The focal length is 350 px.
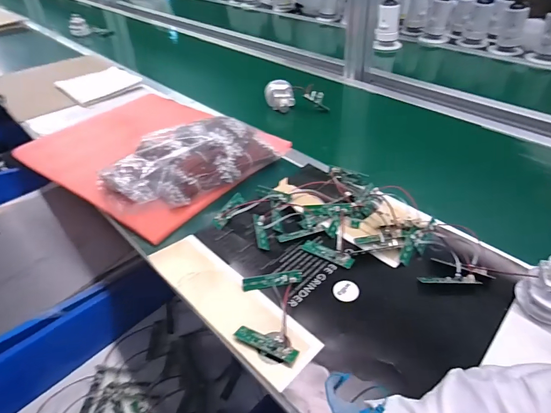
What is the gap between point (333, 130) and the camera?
1.275 m

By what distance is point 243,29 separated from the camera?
8.103 ft

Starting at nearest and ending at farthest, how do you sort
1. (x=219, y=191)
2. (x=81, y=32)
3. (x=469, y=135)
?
(x=219, y=191) < (x=469, y=135) < (x=81, y=32)

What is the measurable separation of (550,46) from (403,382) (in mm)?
1337

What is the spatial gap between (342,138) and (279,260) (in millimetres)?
849

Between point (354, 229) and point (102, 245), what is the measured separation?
1.957ft

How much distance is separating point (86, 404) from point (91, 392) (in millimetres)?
20

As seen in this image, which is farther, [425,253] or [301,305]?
[425,253]

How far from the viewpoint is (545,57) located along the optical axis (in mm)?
1151

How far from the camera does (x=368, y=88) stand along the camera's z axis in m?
1.079

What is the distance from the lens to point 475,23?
1336 mm

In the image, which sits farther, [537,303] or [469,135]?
[469,135]

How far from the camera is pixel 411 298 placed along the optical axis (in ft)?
1.593

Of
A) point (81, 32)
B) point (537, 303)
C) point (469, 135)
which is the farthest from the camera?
point (81, 32)

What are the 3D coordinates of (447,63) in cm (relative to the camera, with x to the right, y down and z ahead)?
(76.3, -63.1, 148.0)

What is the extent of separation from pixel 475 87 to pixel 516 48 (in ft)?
0.697

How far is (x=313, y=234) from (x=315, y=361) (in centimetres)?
20.5

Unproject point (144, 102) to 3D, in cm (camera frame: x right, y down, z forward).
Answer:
(-35.6, -28.5, 100.1)

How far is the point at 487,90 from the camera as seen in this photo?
1381 millimetres

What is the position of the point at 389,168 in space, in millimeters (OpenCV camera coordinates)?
(330, -110, 983)

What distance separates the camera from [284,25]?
214.8 centimetres

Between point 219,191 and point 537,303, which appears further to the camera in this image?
point 219,191

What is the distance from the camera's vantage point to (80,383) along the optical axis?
762mm
